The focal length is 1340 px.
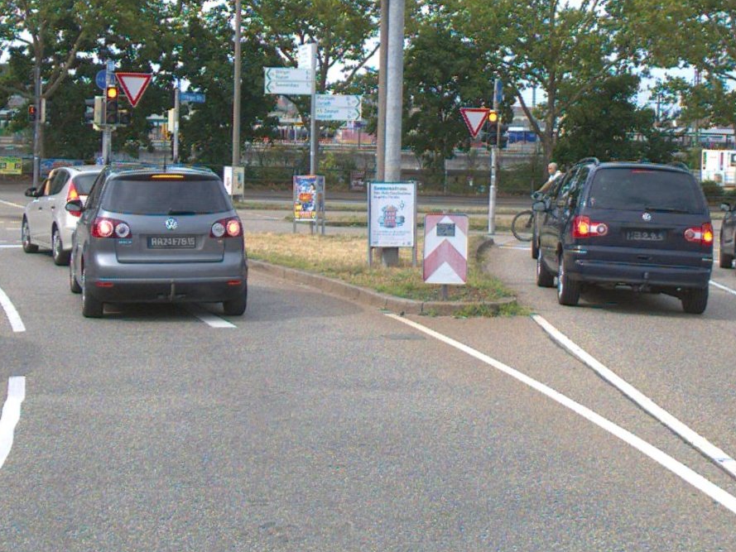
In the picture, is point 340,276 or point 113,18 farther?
point 113,18

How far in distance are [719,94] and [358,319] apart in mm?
58732

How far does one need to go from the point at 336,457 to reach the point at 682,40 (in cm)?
5389

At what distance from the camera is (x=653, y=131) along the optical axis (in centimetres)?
6678

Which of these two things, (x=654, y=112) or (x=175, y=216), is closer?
(x=175, y=216)

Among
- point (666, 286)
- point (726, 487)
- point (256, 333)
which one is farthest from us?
point (666, 286)

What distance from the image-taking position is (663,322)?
49.3 feet

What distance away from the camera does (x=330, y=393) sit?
9.71 metres

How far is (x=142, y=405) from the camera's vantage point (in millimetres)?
9368

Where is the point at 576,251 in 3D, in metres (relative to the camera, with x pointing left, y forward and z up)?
(-2.46, 15.92, 0.29)

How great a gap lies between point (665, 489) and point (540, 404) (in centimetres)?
248

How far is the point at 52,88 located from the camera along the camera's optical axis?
52.5 m

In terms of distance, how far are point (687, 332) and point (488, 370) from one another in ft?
13.1

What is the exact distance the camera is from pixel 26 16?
5077 centimetres

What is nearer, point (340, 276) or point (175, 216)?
point (175, 216)

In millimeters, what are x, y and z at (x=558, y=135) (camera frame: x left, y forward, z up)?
(-9162, 64435, 6458)

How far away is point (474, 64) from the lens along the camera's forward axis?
58.1m

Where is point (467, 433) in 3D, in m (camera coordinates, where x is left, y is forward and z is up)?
(-0.61, 8.32, -0.92)

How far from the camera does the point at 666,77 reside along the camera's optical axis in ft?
222

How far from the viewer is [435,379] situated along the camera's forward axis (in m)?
10.4

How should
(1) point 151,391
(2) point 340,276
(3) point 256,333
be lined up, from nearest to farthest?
(1) point 151,391 → (3) point 256,333 → (2) point 340,276

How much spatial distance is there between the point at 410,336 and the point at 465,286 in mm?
2623

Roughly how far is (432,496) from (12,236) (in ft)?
74.0
